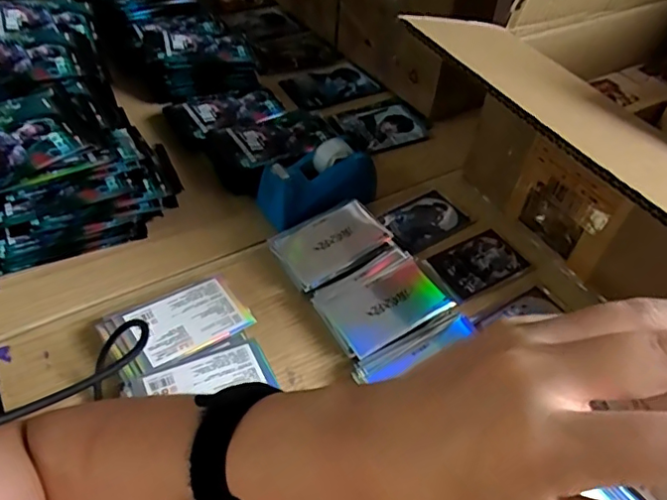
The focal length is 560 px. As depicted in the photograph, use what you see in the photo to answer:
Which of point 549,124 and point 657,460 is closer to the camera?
point 657,460

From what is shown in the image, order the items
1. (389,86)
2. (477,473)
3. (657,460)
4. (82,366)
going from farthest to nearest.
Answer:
(389,86) > (82,366) > (477,473) > (657,460)

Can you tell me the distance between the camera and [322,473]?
0.731ft

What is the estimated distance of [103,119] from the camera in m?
0.566

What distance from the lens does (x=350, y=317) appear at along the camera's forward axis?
0.449 m

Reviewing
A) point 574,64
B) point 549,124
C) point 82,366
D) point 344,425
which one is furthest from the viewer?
point 574,64

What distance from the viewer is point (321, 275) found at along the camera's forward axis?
1.567 ft

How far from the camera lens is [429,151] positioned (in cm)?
63.9

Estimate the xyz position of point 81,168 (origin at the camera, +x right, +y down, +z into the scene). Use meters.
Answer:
(-0.227, -0.074, 0.501)

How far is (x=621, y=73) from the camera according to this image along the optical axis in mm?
640

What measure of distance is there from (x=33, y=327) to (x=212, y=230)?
17.1 centimetres

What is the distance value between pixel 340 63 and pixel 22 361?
54.3cm

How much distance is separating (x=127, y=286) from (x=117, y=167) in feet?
0.375

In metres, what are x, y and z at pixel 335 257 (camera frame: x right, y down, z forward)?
(0.002, 0.007, 0.491)

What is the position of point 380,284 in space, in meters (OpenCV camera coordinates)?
(0.040, 0.029, 0.473)

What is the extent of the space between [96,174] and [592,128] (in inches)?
16.05

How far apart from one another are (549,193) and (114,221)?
15.55 inches

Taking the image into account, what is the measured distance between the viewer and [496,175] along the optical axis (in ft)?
1.879

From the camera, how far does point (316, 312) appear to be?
1.559 feet

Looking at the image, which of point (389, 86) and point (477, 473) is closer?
point (477, 473)

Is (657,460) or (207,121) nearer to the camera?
(657,460)

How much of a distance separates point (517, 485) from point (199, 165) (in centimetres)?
49.4

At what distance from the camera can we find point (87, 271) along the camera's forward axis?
1.610 feet
